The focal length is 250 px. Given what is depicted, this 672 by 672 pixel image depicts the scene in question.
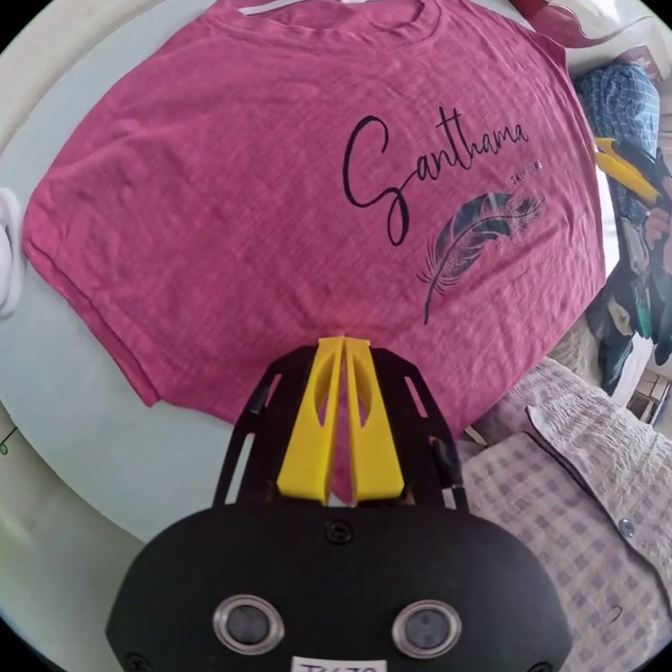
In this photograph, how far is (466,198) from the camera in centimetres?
20.0

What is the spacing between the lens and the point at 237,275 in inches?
7.11

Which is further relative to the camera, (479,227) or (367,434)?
(479,227)

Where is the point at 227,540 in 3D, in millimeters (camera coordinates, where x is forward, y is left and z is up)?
(43, 26, -46)

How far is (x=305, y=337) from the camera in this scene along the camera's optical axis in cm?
20.4

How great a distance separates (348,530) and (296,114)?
0.797 feet

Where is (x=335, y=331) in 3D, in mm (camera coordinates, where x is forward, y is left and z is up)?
(207, 1, 4)

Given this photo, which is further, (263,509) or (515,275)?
(515,275)

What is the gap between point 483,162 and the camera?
0.190m

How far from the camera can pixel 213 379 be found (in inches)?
7.83

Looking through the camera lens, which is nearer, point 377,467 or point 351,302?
point 377,467

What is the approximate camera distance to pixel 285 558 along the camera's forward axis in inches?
1.59

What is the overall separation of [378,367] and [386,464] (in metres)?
0.044

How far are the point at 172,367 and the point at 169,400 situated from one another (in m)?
0.032

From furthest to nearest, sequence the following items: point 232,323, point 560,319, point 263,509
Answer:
point 560,319 → point 232,323 → point 263,509

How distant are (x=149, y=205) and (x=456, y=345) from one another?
0.310 m

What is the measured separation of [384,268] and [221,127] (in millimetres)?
178

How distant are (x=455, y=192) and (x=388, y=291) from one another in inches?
4.62

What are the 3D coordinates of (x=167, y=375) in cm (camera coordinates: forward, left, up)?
(18.6, 14.4, -3.3)

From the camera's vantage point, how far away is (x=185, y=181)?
0.150m

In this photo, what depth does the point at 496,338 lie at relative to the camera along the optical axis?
0.847ft

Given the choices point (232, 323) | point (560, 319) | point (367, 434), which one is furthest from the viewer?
point (560, 319)

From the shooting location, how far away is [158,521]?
0.247 meters
